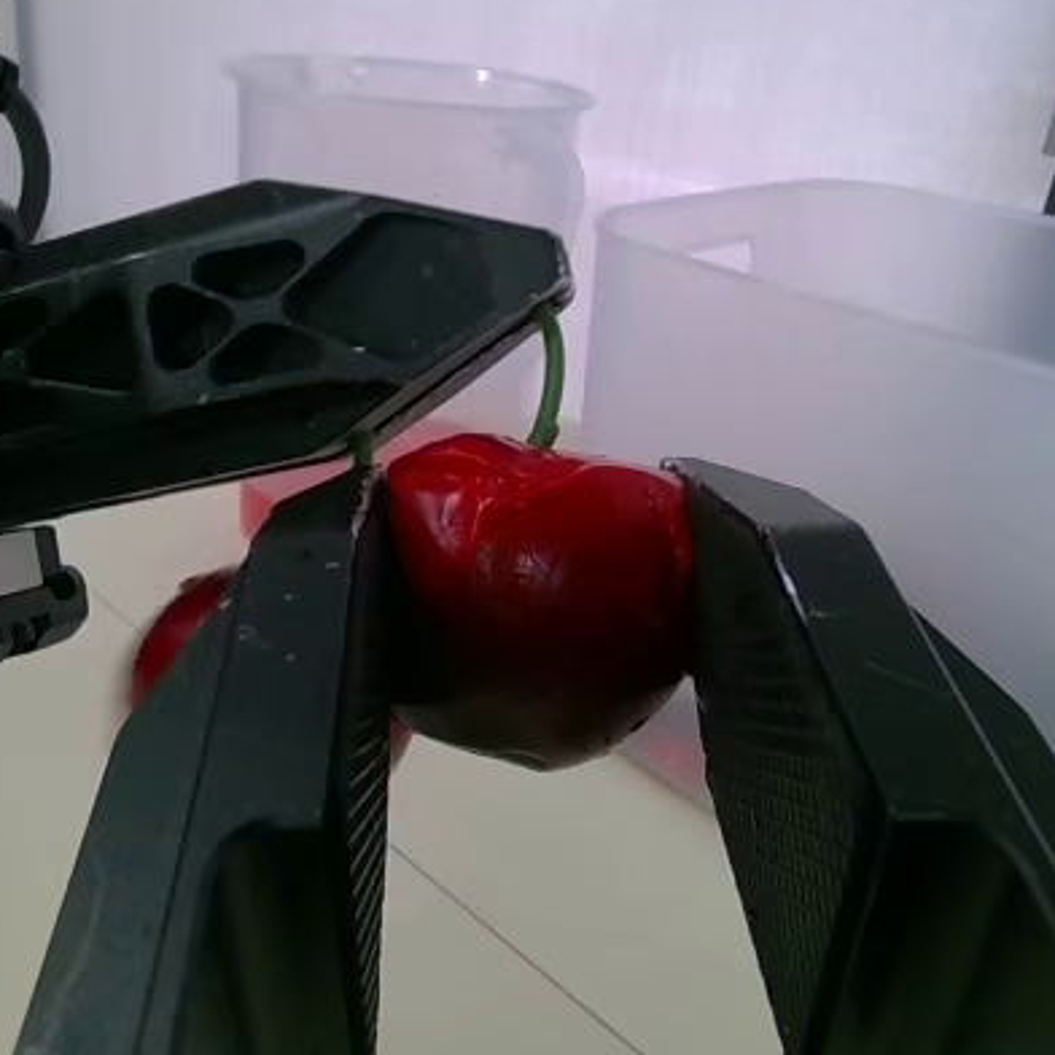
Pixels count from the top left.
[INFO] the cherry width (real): 0.025 meters
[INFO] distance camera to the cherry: 0.082 meters
